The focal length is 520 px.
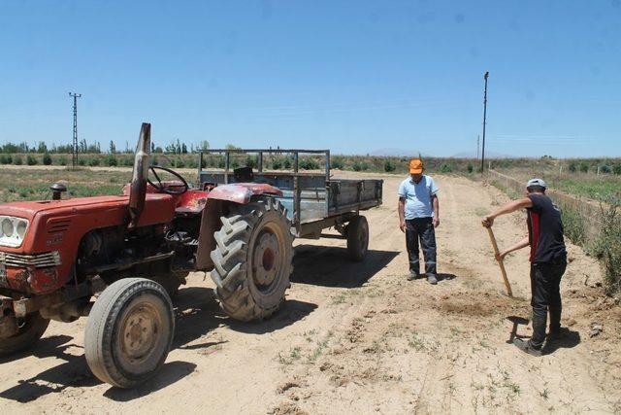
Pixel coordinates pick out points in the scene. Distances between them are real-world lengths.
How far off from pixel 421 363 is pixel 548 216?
5.84ft

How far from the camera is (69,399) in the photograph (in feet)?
12.3

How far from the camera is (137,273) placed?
495 centimetres

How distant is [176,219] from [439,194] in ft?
65.5

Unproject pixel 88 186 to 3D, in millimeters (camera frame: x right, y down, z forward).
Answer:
(-13193, -1270, 30797)

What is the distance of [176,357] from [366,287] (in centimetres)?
328

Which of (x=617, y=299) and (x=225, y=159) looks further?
(x=225, y=159)

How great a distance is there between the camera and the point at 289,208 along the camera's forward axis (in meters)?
7.07

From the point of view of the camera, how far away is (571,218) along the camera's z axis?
32.7 ft

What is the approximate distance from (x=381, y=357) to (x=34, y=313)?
306 centimetres

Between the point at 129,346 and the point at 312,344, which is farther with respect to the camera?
the point at 312,344

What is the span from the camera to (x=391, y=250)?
10.3m

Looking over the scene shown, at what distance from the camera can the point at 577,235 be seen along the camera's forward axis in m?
9.43

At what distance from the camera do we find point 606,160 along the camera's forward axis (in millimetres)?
68750

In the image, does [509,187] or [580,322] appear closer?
[580,322]

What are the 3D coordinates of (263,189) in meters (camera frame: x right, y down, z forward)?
(-0.52, -0.20, 5.75)

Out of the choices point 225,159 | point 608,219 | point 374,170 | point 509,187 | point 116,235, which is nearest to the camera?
point 116,235

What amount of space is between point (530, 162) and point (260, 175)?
223ft

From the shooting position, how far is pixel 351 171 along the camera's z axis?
4925 cm

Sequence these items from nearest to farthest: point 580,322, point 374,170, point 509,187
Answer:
1. point 580,322
2. point 509,187
3. point 374,170

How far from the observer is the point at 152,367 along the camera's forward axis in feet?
13.2

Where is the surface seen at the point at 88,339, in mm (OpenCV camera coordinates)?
(-1554, 925, 3627)

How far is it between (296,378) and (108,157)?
78197 mm
